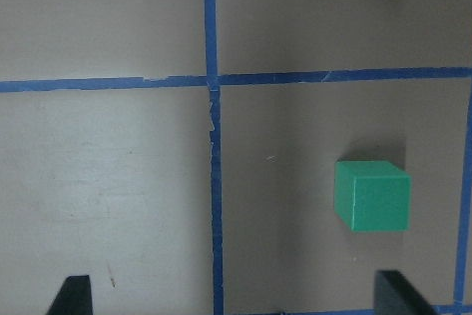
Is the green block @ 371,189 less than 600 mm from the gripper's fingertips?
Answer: Yes
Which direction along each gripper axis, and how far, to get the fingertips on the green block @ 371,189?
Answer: 138 mm right, 28 mm down, 228 mm forward
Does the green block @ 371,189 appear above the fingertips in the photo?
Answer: Yes
